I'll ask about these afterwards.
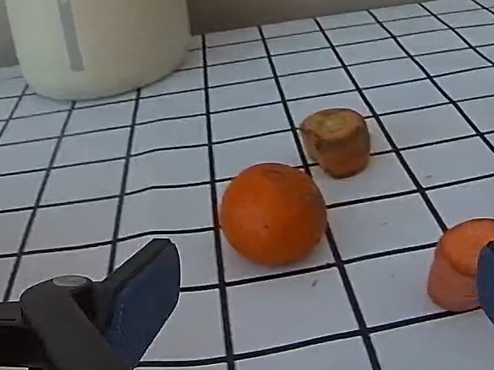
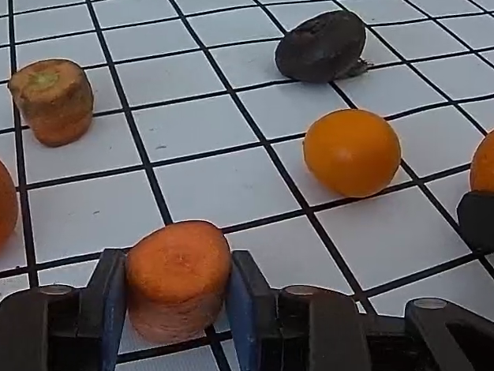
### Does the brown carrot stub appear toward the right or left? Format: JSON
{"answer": "left"}

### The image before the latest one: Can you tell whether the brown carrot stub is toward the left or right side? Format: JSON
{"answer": "right"}

